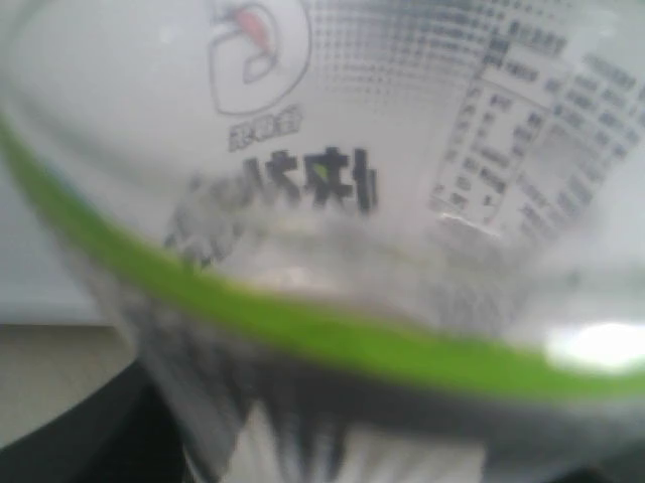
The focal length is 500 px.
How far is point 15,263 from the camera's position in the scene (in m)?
0.173
